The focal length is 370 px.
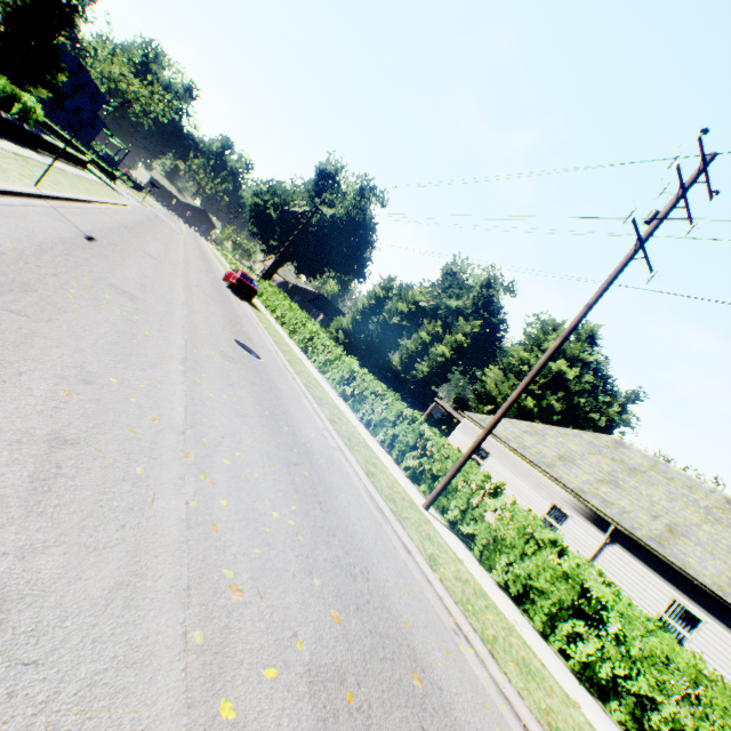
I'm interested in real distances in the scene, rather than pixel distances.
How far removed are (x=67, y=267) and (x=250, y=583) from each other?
709 centimetres

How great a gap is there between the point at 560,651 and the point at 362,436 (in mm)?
7220

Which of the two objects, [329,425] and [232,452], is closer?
[232,452]

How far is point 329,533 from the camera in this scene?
511cm

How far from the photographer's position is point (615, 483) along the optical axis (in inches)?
679

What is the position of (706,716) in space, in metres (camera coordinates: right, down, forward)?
(5.55, 5.72, 5.95)

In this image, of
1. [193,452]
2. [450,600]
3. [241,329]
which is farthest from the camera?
[241,329]

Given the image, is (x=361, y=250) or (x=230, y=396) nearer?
(x=230, y=396)

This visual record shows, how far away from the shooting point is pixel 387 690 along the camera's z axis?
10.9ft

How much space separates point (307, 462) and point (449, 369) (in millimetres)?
46704

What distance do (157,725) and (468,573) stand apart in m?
6.89

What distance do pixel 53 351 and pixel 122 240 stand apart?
11492mm

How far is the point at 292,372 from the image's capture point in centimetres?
1386

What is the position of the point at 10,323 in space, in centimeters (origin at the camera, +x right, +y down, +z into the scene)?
(-404, -47, 416)

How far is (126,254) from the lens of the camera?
464 inches

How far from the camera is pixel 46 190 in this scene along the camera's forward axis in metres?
11.2

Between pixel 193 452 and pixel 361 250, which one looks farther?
pixel 361 250

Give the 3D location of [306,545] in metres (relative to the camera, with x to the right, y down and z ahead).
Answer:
(-0.72, 2.19, 4.46)

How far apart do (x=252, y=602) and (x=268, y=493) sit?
1833mm

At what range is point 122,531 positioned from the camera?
9.27ft

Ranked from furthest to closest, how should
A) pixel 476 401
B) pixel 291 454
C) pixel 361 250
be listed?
pixel 361 250, pixel 476 401, pixel 291 454

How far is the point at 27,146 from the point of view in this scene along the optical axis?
1652 centimetres

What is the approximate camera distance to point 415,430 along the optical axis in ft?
41.0
